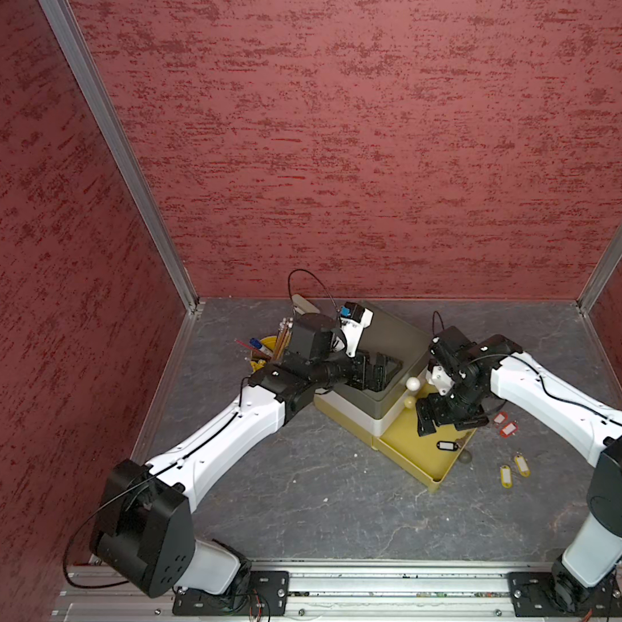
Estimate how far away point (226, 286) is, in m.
1.239
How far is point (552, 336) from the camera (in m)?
1.154
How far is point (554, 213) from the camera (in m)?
1.040
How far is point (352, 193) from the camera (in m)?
0.996
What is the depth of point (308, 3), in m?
0.710
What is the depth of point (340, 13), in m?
0.717
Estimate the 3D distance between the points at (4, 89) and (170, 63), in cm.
27.9
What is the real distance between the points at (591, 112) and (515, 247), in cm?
35.7
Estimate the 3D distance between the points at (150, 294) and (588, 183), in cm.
111.0
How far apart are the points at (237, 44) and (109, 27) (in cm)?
22.8
